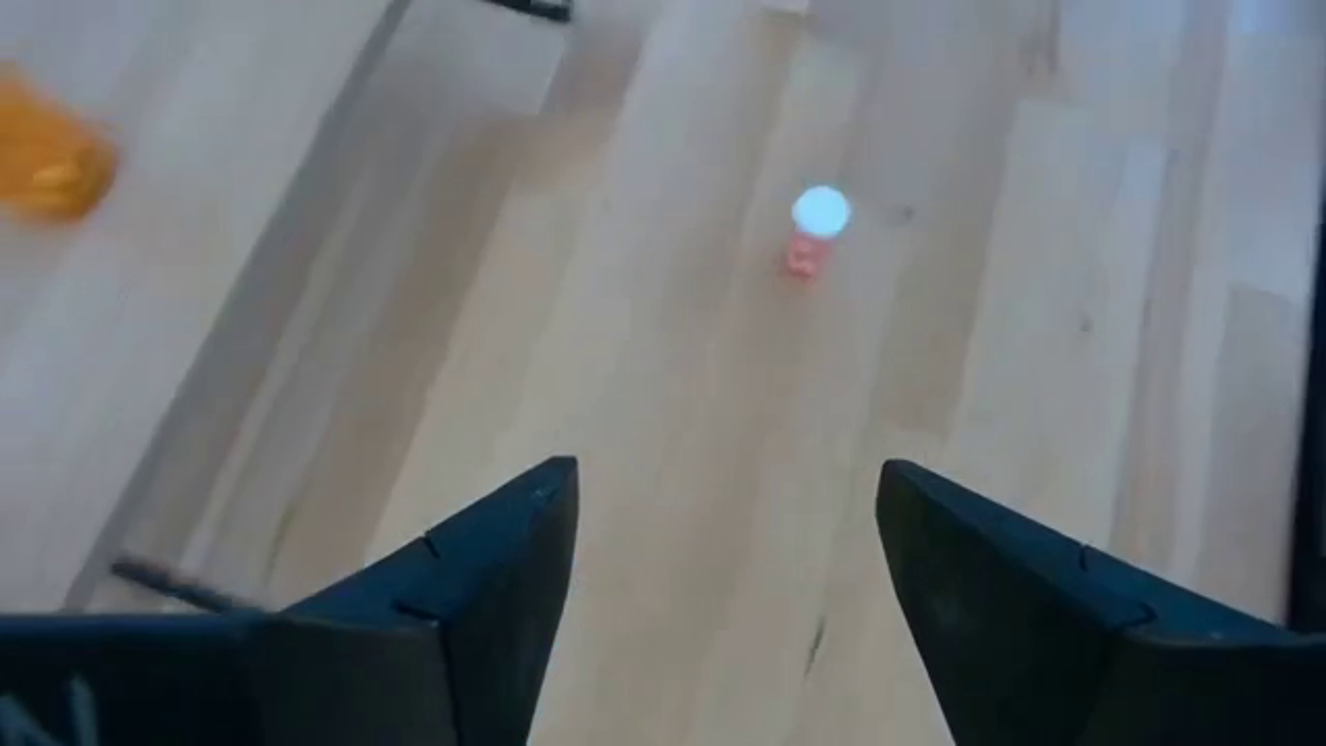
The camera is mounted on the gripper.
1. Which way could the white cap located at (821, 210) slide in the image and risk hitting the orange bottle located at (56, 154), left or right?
left
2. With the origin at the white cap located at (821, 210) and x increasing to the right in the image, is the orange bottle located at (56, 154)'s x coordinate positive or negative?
negative
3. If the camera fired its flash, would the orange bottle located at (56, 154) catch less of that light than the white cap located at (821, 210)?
no
